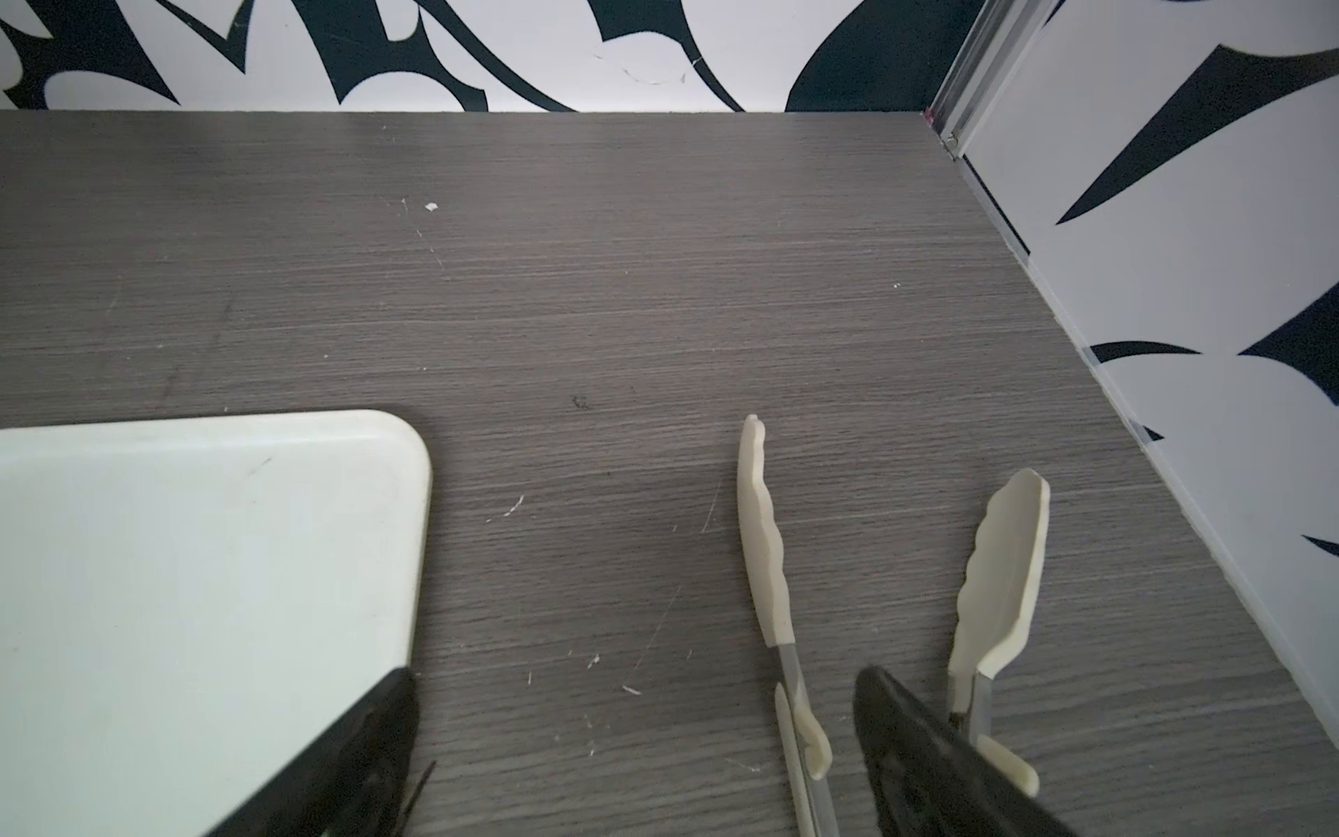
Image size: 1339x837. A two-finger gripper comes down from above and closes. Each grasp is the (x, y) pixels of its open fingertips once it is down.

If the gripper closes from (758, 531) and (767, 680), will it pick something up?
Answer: No

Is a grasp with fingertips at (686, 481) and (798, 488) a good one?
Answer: Yes

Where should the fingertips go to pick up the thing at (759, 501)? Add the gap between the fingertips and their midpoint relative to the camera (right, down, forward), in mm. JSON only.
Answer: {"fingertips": [[719, 577], [791, 573]], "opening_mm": 31, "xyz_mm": [49, 60, 200]}

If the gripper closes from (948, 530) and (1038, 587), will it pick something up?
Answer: Yes

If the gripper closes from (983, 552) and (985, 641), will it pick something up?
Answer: No

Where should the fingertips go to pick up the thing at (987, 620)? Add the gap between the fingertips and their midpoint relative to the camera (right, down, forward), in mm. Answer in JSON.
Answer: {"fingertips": [[937, 554], [1038, 611]], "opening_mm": 44, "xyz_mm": [151, 64, 204]}

